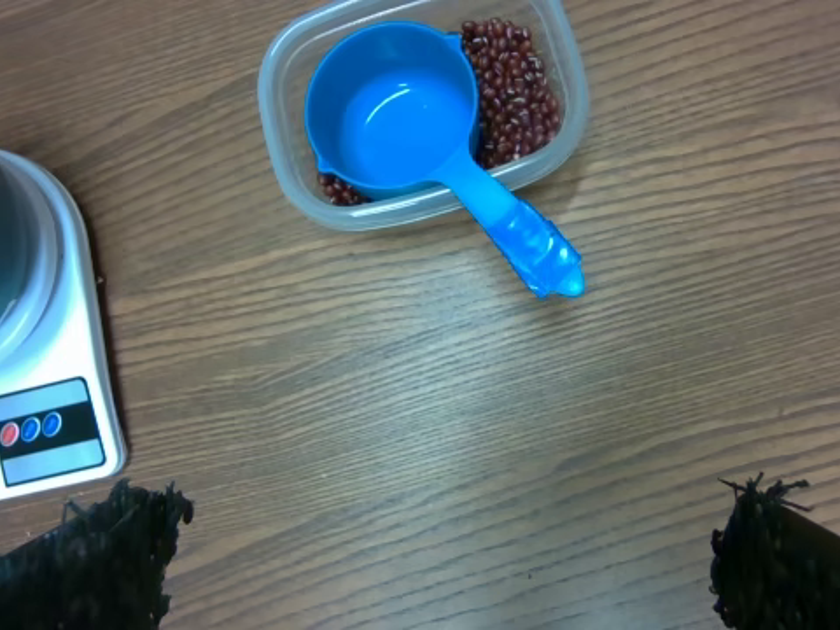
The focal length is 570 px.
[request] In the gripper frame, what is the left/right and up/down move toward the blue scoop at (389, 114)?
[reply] Move 3.8cm left and 4.0cm up.
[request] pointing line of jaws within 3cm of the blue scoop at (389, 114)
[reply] No
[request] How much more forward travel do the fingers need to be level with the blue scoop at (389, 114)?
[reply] Around 26.5cm forward.
